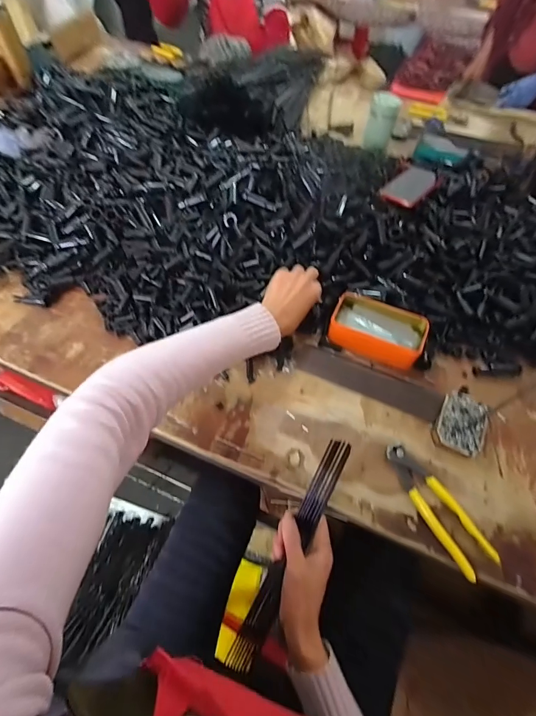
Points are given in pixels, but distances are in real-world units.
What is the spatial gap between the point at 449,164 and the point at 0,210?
0.976 metres

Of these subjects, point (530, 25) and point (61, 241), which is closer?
point (61, 241)

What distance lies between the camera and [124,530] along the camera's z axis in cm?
106.0

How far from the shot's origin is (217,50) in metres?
1.079

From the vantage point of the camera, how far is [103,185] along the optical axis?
666 mm

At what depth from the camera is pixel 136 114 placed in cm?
82.5

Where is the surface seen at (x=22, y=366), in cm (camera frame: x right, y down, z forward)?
(-38.5, 1.3, 54.9)

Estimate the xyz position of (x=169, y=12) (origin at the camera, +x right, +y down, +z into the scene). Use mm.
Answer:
(-309, -1082, 1095)

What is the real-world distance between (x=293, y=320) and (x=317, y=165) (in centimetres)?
37.9

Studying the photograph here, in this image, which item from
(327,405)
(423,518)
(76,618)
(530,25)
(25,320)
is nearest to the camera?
(423,518)

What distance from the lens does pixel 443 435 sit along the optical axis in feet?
1.571

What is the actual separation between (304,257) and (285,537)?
0.442 m

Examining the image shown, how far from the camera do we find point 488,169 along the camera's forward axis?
80.9cm

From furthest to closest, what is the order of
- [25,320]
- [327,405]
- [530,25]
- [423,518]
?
1. [530,25]
2. [25,320]
3. [327,405]
4. [423,518]

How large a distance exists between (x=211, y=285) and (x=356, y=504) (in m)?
0.385

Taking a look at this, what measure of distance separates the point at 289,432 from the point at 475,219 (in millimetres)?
551

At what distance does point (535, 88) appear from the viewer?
1083mm

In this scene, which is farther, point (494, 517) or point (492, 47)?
point (492, 47)

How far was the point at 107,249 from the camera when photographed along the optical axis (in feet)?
2.107

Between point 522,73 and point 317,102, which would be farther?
point 522,73

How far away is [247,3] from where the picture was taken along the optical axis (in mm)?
1185

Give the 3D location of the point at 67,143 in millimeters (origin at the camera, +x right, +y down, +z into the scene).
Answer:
(-434, -463, 754)

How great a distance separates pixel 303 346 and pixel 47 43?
1241 mm
